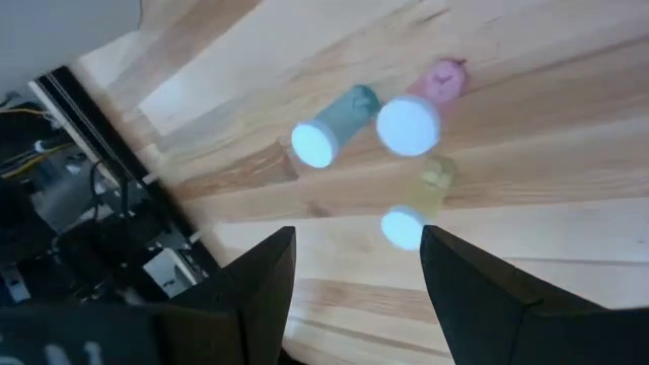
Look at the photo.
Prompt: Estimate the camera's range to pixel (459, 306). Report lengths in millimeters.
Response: 81mm

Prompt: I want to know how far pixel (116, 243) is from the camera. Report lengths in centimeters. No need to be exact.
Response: 44cm

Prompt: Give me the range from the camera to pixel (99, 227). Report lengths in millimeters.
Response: 432mm

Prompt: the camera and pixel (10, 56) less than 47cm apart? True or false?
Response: true

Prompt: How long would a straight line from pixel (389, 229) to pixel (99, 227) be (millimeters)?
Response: 423mm

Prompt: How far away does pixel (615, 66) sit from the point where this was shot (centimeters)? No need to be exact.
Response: 14cm

